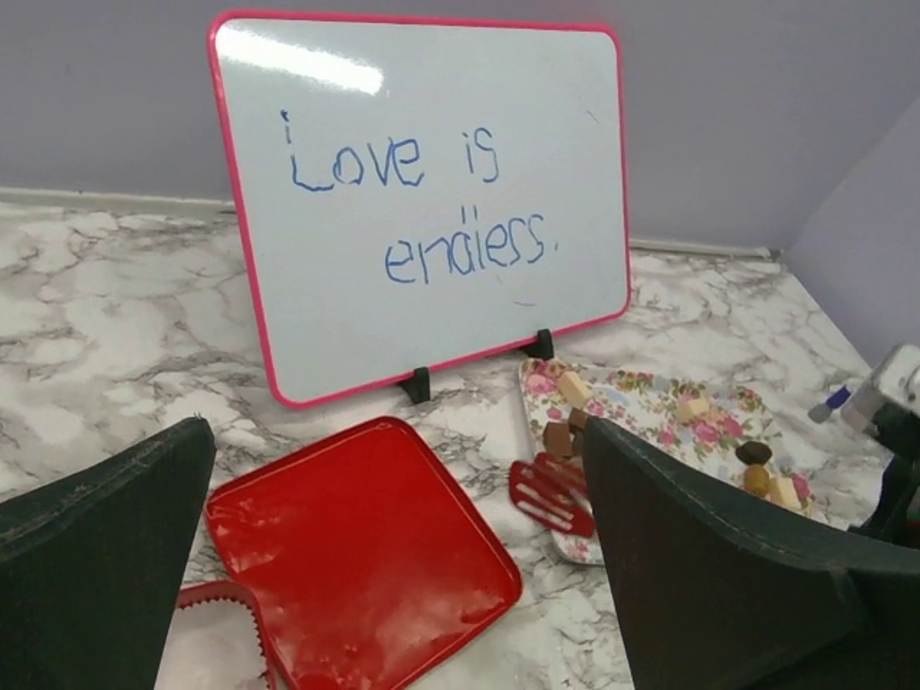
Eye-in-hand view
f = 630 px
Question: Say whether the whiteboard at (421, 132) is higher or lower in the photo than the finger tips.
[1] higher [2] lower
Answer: 1

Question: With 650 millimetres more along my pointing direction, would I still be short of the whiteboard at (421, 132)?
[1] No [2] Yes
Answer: 1

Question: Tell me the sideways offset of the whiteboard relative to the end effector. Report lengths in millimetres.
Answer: 8 millimetres right

